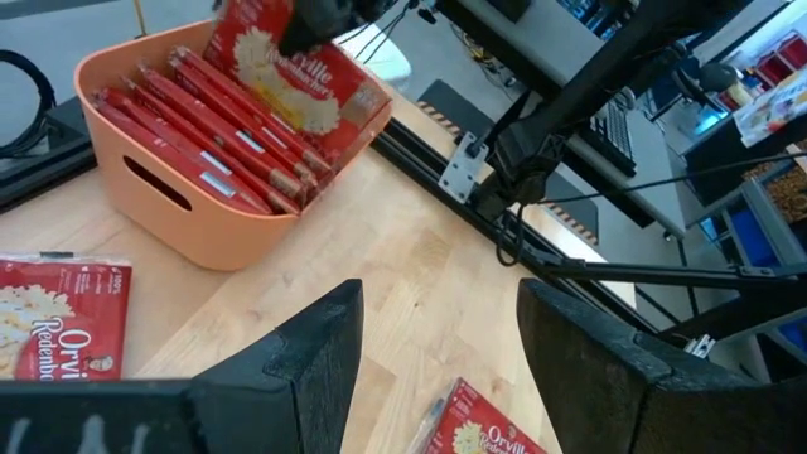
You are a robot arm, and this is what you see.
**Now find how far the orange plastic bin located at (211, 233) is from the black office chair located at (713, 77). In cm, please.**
Close to 571.9 cm.

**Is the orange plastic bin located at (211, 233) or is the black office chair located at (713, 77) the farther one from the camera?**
Farther: the black office chair

